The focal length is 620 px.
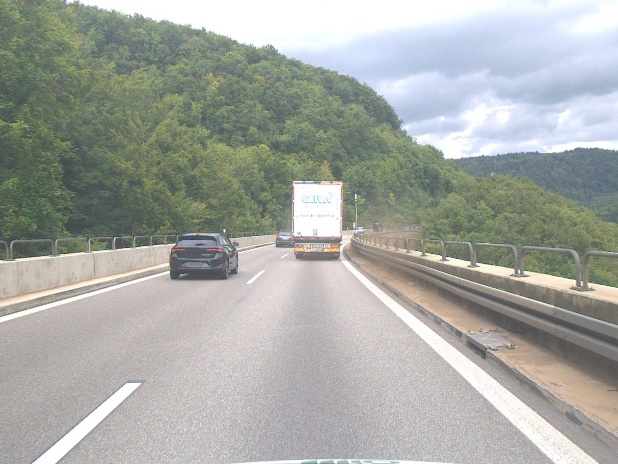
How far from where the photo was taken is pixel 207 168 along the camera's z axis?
63274 mm

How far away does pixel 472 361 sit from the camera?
7.30m

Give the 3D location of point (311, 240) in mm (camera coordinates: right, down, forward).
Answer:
(157, 443, 34741)

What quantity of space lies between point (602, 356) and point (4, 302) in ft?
34.0

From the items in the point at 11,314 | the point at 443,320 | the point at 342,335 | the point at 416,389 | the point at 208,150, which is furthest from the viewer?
the point at 208,150

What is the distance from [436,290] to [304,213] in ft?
58.7

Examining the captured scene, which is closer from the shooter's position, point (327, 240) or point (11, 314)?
point (11, 314)

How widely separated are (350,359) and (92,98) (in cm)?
4581

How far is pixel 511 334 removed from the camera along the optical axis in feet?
26.8

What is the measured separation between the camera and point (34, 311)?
1157 centimetres

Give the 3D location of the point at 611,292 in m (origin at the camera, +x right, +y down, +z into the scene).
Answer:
(2.96, 0.57, 6.07)

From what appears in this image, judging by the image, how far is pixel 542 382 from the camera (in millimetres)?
5826

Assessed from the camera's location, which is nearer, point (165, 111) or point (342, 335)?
point (342, 335)

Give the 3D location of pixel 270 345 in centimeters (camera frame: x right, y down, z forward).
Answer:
(-51, 141, 814)

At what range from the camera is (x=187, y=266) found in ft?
58.9

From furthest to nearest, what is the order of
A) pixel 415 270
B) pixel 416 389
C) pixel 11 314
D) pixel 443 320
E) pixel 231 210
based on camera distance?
1. pixel 231 210
2. pixel 415 270
3. pixel 11 314
4. pixel 443 320
5. pixel 416 389

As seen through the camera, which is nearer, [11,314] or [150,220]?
[11,314]

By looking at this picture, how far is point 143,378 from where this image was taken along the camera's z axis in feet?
21.1

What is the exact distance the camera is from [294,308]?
12069 millimetres

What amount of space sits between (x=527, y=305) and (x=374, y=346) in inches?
79.1

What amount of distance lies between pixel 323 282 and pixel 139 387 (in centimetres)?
1246

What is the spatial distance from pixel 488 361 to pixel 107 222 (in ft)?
128

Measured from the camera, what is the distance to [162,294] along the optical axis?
1470 cm
